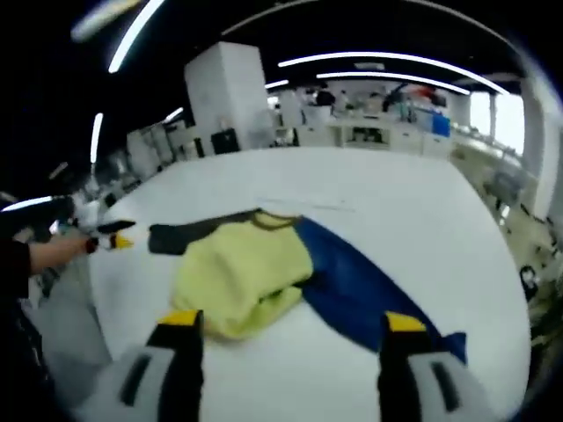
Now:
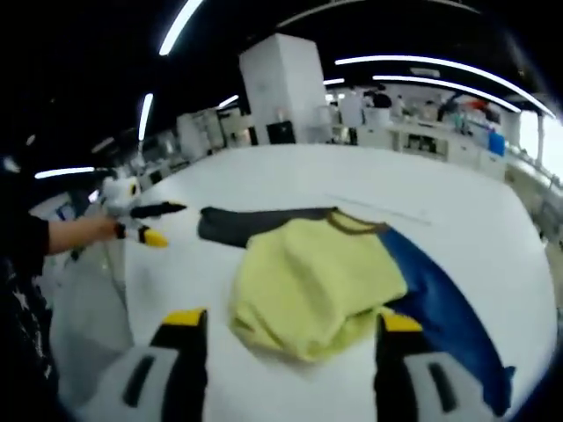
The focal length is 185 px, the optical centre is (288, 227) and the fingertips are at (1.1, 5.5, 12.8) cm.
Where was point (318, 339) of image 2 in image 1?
[234, 317]
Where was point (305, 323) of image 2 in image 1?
[224, 306]
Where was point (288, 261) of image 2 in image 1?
[215, 260]
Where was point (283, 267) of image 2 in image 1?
[211, 265]
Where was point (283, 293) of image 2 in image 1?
[210, 285]
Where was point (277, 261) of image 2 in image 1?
[207, 261]
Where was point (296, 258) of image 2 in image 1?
[221, 256]
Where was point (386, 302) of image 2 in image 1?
[294, 283]
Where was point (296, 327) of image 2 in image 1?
[217, 310]
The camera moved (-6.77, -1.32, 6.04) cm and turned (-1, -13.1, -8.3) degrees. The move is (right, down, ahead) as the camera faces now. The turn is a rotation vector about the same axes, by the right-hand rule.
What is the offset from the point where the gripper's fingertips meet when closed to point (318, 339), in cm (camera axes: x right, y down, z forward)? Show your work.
Match in image 1: (234, 317)
Lens distortion: too large to triangulate
Depth: about 16.6 cm
Right of the camera: about 3.1 cm
Down from the camera: about 11.7 cm
From the fingertips = (right, down, depth) - fingertips = (3.1, 11.7, 16.6) - (1.1, 5.5, 12.8) = (2.0, 6.2, 3.8) cm
Would closing now pinch that exact spot? no
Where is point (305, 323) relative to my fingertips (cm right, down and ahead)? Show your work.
Match in image 1: (224, 306)
Lens distortion: too large to triangulate
Depth: about 18.8 cm
Right of the camera: about 1.9 cm
Down from the camera: about 10.7 cm
From the fingertips = (right, down, depth) - fingertips = (1.9, 10.7, 18.8) - (1.1, 5.5, 12.8) = (0.8, 5.2, 6.0) cm
Would closing now pinch that exact spot? no
